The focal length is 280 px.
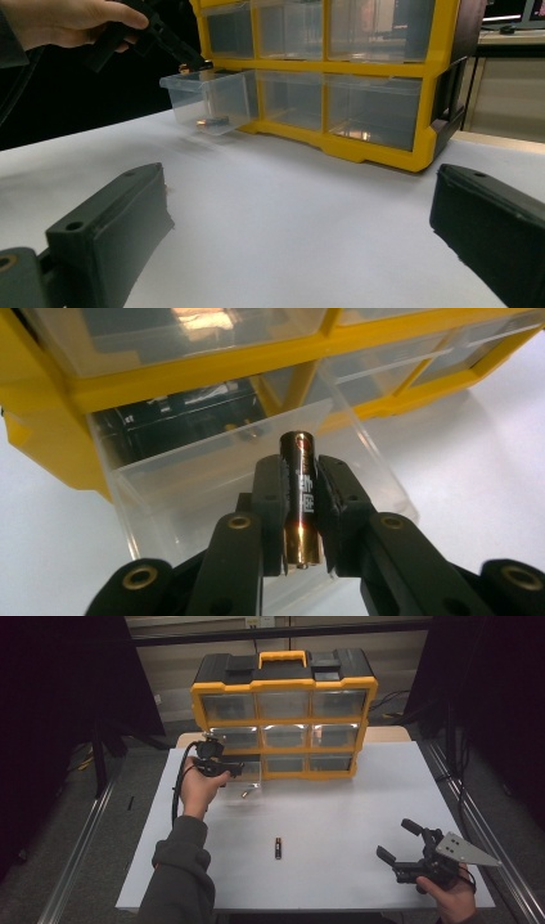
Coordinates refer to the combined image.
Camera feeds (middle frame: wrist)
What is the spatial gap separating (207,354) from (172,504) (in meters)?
0.126

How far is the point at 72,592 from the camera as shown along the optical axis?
0.177 metres

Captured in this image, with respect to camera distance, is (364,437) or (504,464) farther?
(504,464)

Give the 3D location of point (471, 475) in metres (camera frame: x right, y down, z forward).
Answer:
(0.199, 0.013, 0.277)

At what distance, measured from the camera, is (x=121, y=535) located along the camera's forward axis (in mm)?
197

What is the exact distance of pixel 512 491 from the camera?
0.278 metres

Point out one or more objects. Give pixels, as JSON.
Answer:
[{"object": "pulled-out clear drawer", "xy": [194, 494]}]

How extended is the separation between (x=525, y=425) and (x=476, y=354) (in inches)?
4.59

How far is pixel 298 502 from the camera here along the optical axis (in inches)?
3.56

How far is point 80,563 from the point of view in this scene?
0.185 metres

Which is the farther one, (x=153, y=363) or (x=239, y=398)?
(x=239, y=398)

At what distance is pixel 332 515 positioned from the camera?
3.10 inches

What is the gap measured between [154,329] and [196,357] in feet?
0.075

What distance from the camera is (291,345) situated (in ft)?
0.456

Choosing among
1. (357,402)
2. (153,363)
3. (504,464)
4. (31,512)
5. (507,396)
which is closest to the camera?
(153,363)

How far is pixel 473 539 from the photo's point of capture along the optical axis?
0.811ft

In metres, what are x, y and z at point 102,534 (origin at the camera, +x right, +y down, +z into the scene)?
(-0.120, 0.051, 0.195)

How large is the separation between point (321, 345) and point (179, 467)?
0.098 metres
